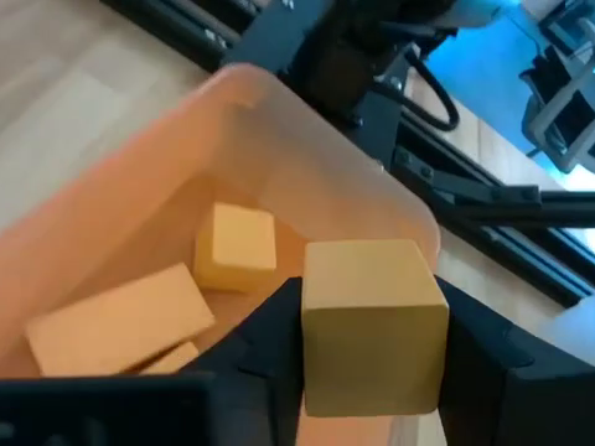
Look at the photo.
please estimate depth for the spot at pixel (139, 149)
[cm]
roughly 15.6 centimeters
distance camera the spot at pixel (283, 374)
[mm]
roughly 71 millimeters
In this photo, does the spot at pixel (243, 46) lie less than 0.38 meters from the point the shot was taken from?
yes
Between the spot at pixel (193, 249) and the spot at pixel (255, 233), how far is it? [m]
roughly 0.036 meters
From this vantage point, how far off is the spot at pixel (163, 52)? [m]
roughly 0.256 meters
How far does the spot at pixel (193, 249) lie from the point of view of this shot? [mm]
roughly 205 millimeters
